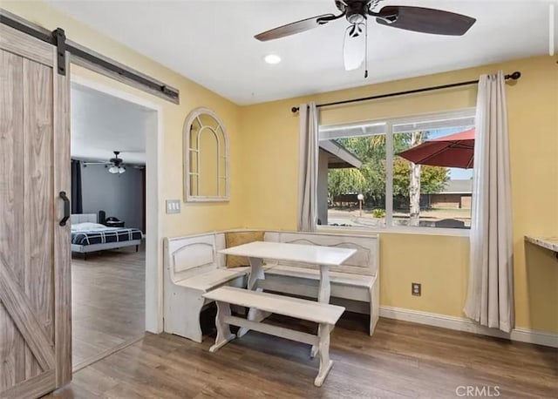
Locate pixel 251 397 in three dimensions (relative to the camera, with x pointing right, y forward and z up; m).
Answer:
(-0.18, 1.86, -1.28)

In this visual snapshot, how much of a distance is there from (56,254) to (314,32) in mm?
2454

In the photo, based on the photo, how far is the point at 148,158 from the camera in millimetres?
2836

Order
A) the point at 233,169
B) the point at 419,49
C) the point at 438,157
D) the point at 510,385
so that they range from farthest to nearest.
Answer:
the point at 233,169
the point at 438,157
the point at 419,49
the point at 510,385

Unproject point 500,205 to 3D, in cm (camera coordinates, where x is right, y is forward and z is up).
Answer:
(196, 256, -5)

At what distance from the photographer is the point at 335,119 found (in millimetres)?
3467

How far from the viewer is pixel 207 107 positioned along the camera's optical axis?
3.45 metres

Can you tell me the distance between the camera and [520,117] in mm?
2646

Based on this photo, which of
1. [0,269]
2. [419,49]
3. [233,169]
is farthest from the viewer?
[233,169]

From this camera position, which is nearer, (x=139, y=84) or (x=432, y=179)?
(x=139, y=84)

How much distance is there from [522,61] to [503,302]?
2.18 m

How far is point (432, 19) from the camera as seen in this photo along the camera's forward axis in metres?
1.61

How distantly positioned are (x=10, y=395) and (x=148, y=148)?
203 centimetres

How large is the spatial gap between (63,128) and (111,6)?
0.89m

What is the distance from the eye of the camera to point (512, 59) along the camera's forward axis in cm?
265

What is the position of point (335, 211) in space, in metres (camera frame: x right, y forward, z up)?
(0.70, 3.60, -0.15)

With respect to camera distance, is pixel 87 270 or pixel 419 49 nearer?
pixel 419 49

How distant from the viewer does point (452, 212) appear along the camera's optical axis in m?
3.04

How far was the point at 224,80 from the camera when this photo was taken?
10.5 feet

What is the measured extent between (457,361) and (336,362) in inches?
38.0

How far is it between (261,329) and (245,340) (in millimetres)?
372

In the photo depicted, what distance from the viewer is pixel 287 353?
7.89 feet
